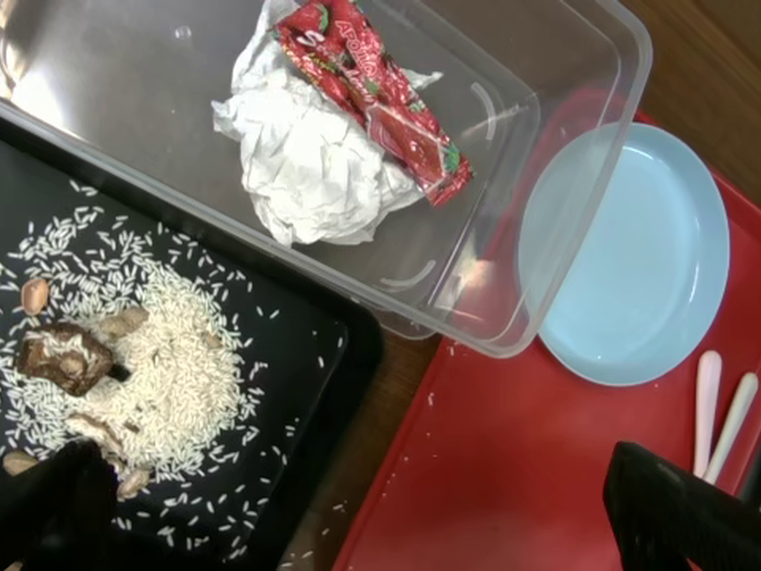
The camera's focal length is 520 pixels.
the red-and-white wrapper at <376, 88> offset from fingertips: 0.9 centimetres to the right, 4.5 centimetres up, 24.1 centimetres forward
